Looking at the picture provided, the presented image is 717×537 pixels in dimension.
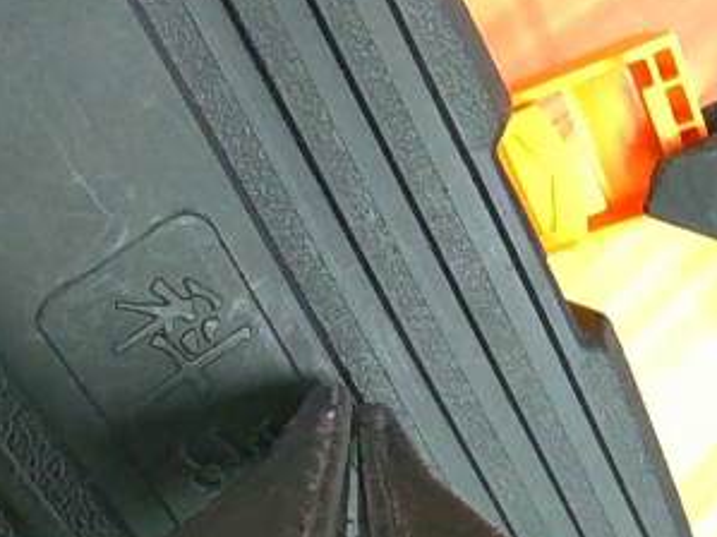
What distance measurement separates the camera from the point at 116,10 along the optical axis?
12.9 centimetres

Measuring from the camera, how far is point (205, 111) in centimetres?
13.6

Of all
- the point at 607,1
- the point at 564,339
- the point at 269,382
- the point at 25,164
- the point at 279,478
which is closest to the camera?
the point at 279,478

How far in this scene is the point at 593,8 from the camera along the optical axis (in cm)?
25.0

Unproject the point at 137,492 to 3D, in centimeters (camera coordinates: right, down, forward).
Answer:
(-3.3, 3.3, 13.7)

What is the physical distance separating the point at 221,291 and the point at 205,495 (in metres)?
0.031

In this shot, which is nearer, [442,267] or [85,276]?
[85,276]

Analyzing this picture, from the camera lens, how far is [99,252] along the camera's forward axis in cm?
13.1

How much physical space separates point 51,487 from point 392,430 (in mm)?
49

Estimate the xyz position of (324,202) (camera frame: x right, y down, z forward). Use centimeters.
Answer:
(-0.5, -1.0, 14.7)

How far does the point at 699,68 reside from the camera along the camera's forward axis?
0.269 metres

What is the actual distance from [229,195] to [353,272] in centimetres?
2.5

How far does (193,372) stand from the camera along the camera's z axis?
0.139m

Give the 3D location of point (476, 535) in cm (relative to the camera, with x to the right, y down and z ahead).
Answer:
(1.1, 2.5, 8.8)

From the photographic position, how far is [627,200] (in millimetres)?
191

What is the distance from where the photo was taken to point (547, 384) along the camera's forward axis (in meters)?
0.171

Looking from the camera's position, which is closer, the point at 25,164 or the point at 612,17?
the point at 25,164

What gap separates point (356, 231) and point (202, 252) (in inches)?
1.02

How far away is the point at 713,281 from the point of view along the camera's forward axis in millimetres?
279

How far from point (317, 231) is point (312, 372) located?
0.022 meters

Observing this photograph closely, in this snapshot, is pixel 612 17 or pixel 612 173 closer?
pixel 612 173

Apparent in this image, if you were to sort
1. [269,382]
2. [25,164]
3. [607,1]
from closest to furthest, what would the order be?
[25,164] < [269,382] < [607,1]
